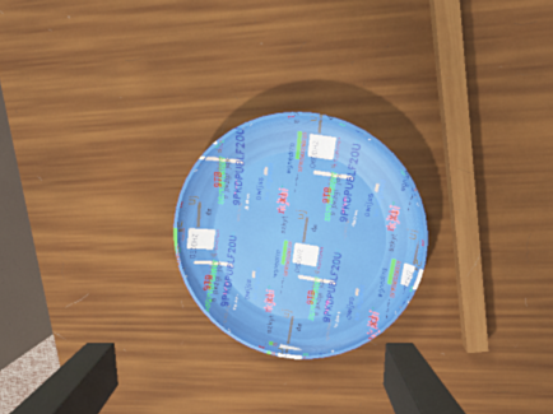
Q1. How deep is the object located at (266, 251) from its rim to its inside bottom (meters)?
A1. 0.012 meters.

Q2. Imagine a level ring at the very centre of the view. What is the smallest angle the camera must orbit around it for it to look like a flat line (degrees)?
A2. 76 deg.

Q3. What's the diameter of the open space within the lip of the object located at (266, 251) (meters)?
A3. 0.151 meters.

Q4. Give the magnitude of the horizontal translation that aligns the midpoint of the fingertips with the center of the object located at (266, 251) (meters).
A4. 0.004 meters.

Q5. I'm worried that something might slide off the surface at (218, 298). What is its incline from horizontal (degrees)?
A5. 28 deg.

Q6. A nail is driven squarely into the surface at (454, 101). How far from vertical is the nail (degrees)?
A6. 0 deg.

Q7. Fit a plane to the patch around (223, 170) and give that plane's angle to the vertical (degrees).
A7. 66 deg.

